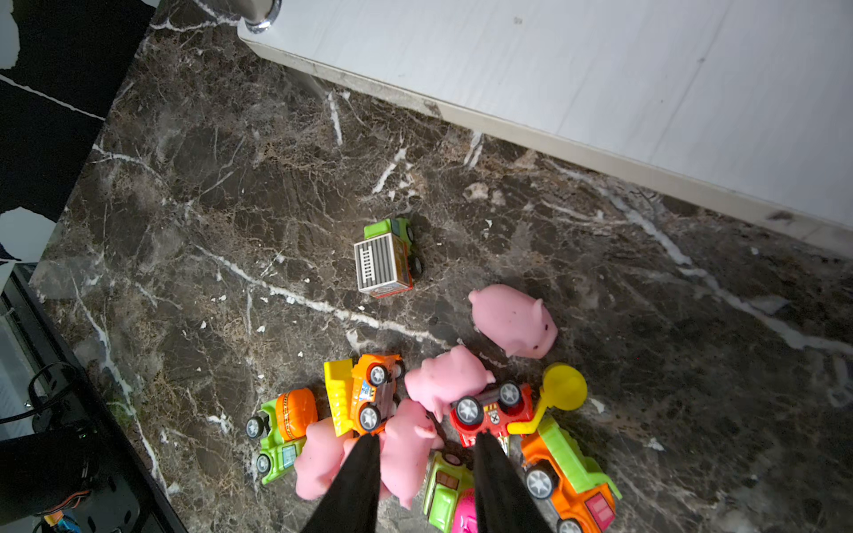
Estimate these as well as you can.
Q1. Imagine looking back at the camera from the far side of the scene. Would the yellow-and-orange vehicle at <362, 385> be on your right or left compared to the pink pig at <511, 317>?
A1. right

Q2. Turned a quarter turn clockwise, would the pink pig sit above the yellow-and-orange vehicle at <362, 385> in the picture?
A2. no

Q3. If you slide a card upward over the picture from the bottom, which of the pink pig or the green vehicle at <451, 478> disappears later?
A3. the pink pig

